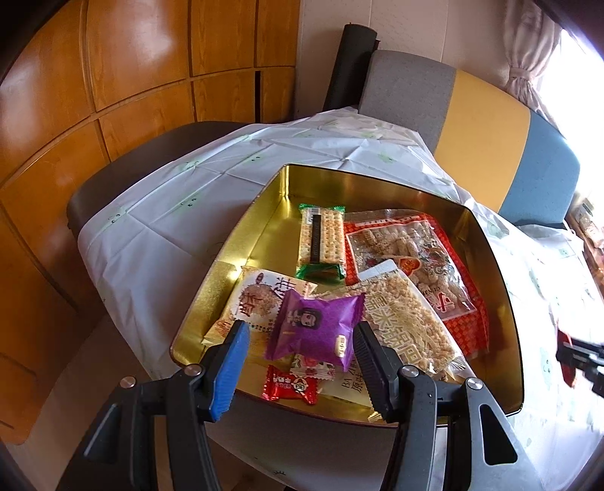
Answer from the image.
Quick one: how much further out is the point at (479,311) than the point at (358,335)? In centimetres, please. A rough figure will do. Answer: I'd say 7 cm.
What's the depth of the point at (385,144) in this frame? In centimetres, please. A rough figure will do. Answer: I'd estimate 47 cm.
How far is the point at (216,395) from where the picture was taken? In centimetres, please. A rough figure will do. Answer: 7 cm.
